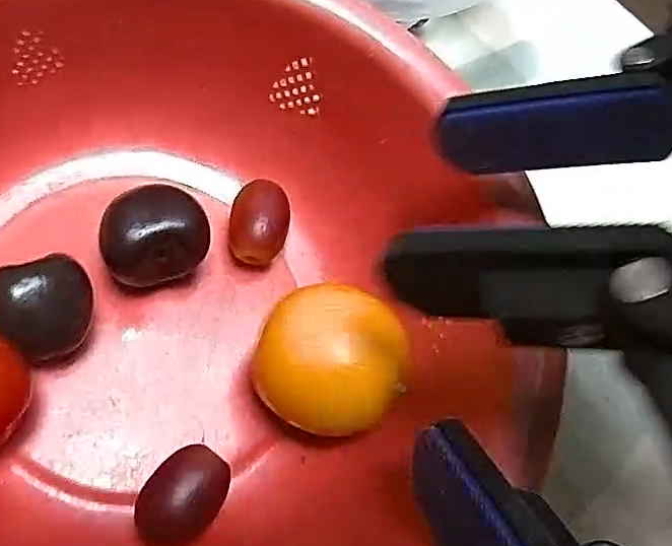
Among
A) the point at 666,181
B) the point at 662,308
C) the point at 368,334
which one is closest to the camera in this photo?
the point at 662,308

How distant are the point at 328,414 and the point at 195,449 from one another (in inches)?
1.32

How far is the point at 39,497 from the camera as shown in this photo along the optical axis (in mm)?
136

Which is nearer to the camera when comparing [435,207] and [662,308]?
[662,308]

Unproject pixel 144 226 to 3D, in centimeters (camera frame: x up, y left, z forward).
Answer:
(1.2, 4.9, 15.5)

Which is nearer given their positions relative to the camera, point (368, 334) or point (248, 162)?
point (368, 334)

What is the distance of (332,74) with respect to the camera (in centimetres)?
17.3

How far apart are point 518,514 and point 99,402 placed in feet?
0.365

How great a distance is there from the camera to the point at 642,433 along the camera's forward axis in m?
0.205

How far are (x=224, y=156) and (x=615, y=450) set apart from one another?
167mm

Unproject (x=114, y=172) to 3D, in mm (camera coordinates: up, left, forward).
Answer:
(31, 68, 182)

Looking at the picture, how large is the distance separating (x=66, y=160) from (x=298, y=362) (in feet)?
0.321

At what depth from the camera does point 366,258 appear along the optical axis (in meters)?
0.182

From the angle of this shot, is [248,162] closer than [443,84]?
No

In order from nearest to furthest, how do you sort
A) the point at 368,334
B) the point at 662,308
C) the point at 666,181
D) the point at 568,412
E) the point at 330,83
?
1. the point at 662,308
2. the point at 368,334
3. the point at 330,83
4. the point at 568,412
5. the point at 666,181

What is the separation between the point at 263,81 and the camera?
0.181 m

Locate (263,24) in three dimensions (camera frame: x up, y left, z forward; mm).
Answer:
(71, 18, 169)

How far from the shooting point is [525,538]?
0.273 ft

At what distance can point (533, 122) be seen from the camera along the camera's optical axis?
0.406ft

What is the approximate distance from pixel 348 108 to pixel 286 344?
73 millimetres

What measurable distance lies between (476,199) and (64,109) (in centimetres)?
12.2

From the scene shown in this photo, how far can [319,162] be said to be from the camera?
0.616 ft

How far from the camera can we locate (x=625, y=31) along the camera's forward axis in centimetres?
33.2
